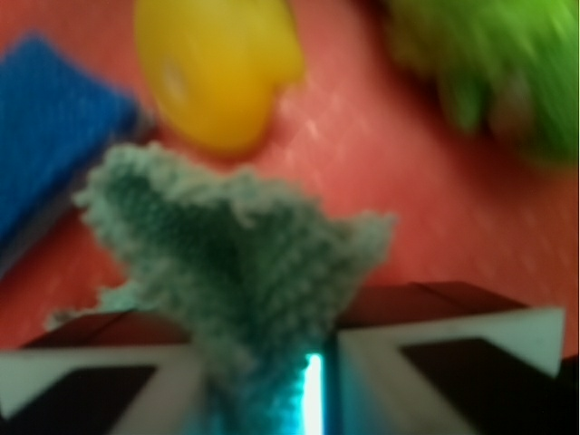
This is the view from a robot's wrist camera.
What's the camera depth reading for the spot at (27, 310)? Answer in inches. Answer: Roughly 3.1 in.
